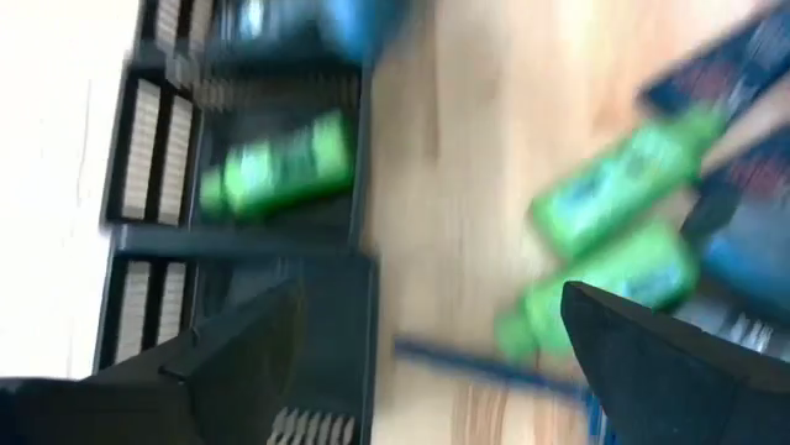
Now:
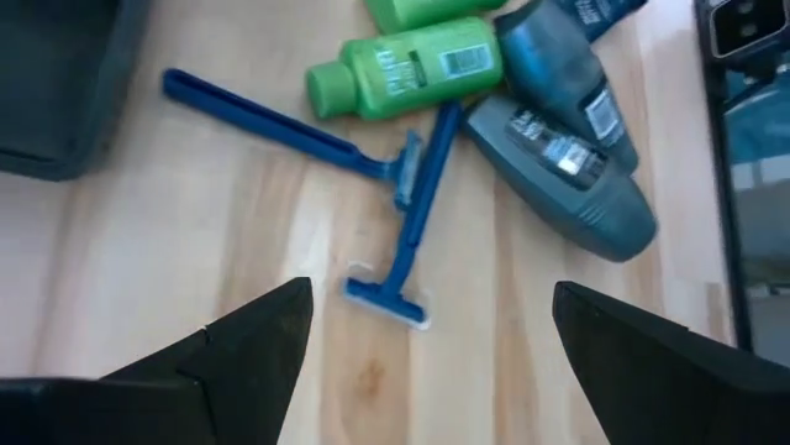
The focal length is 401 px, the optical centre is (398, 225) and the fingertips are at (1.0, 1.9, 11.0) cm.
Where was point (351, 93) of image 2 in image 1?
[528, 342]
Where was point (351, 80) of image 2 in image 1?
[526, 334]
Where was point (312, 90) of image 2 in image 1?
[497, 342]
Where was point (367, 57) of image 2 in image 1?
[539, 306]
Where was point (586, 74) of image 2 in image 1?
out of view
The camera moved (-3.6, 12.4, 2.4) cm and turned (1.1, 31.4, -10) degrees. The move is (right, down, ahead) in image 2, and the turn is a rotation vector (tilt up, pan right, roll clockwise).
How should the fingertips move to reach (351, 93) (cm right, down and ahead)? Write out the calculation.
Same point in image 1: (528, 342)
Lens distortion: small
With the camera's turn undone = (528, 342) rotated by (-1.1, -31.4, 10) degrees = (280, 351)
Disparity in y = 351 − 93 = 258 px
Pixels from centre = 351 − 225 = 126 px
Depth = (focal length × move down − pixels from centre × move ahead) ÷ disparity = (401 × 12.4 − 126 × 2.4) ÷ 258 = (4972.4 − 302.4) ÷ 258 = 4670 ÷ 258 = 18.1 cm
Right of the camera = (x − centre x) × depth ÷ focal length = (351 − 398) × 18.1 ÷ 401 = -2.1 cm
Down from the camera = (y − centre y) × depth ÷ focal length = (93 − 225) × 18.1 ÷ 401 = -6.0 cm
From the fingertips = (right, down, depth) − fingertips = (-2.1, -6.0, 18.1) − (1.0, 1.9, 11.0) = (-3.1, -7.9, 7.1) cm
Would closing now pinch that exact spot? no
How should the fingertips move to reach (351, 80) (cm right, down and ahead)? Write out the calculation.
Same point in image 1: (526, 334)
Lens distortion: small
With the camera's turn undone = (526, 334) rotated by (-1.1, -31.4, 10) degrees = (280, 343)
Disparity in y = 343 − 80 = 263 px
Pixels from centre = 343 − 225 = 118 px
Depth = (focal length × move down − pixels from centre × move ahead) ÷ disparity = (401 × 12.4 − 118 × 2.4) ÷ 263 = (4972.4 − 283.2) ÷ 263 = 4689.2 ÷ 263 = 17.8 cm
Right of the camera = (x − centre x) × depth ÷ focal length = (351 − 398) × 17.8 ÷ 401 = -2.1 cm
Down from the camera = (y − centre y) × depth ÷ focal length = (80 − 225) × 17.8 ÷ 401 = -6.4 cm
From the fingertips = (right, down, depth) − fingertips = (-2.1, -6.4, 17.8) − (1.0, 1.9, 11.0) = (-3.1, -8.3, 6.8) cm
Would closing now pinch that exact spot? no
